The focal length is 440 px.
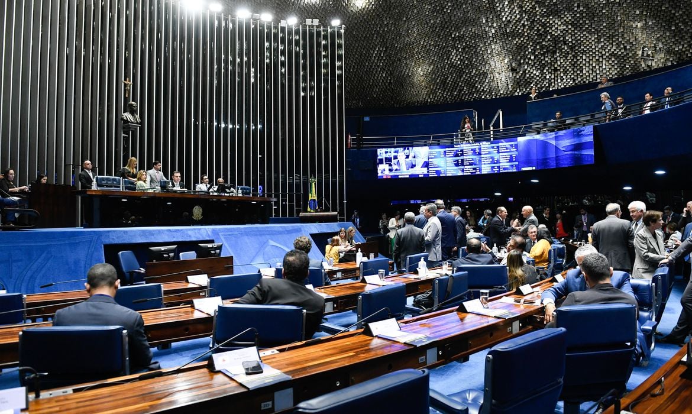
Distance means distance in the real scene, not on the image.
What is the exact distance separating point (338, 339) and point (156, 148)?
12601 millimetres

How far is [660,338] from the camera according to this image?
4348mm

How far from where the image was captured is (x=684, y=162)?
939 centimetres

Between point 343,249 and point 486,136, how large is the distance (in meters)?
7.13

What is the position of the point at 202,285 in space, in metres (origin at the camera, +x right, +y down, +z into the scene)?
(-1.49, 0.82, 4.52)

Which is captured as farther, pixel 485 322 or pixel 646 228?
pixel 646 228

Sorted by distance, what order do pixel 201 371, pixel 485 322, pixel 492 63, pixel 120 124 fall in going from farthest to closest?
pixel 492 63
pixel 120 124
pixel 485 322
pixel 201 371

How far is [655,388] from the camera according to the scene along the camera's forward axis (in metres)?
1.78

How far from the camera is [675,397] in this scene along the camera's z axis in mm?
1690

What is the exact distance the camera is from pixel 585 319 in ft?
6.77

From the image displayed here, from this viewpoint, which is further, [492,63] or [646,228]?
[492,63]

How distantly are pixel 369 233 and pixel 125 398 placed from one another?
1687 centimetres

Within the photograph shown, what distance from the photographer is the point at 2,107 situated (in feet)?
34.1

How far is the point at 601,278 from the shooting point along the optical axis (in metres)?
2.53

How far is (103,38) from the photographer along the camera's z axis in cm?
1227

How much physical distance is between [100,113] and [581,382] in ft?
43.4

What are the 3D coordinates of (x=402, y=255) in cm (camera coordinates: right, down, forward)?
(87, 75, 670)

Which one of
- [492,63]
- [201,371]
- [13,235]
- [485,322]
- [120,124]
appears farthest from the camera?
[492,63]

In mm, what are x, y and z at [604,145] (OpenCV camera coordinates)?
(6373, -1511, 10742)

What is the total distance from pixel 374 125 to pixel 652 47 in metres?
9.56

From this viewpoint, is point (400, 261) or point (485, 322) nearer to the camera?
point (485, 322)

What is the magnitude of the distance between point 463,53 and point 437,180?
5567 mm

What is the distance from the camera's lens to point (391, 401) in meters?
1.13
